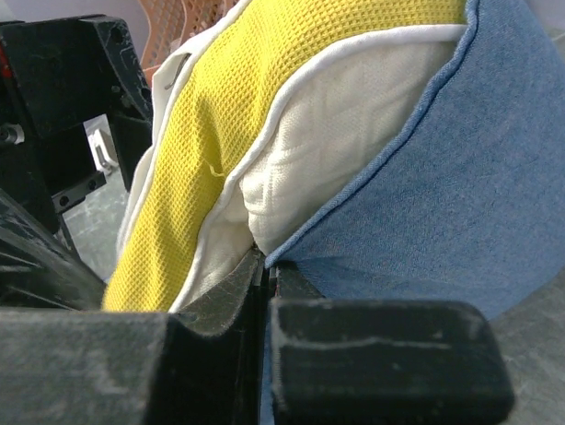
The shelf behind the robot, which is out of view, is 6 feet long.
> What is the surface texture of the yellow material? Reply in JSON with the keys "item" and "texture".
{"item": "yellow material", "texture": "fine dimpled or waffle-like"}
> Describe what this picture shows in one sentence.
A black gripper is up close to pieces of yellow, off-white and blue fabric above a grey surface.
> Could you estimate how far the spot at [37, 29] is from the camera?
Approximately 16.0 cm.
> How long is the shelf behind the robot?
The shelf behind the robot is 6 feet long.
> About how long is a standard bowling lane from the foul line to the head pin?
60 feet (about 18 metres)
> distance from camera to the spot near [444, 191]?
Approximately 12.8 cm.
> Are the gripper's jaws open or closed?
The gripper's jaws are closed.
